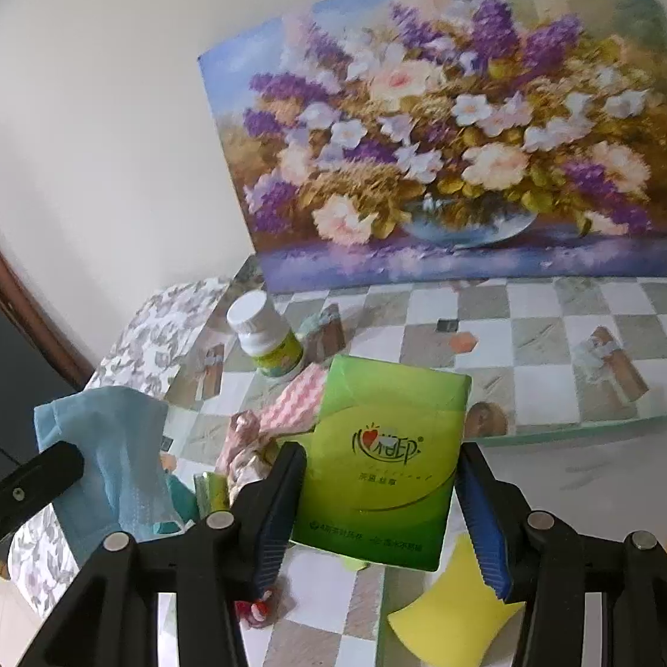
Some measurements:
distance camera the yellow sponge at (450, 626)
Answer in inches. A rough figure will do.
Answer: 8
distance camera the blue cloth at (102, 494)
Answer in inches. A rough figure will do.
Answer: 5
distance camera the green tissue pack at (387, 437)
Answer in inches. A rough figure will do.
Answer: 4
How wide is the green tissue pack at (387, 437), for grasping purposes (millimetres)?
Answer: 44
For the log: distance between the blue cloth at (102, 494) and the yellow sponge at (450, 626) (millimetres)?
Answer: 220
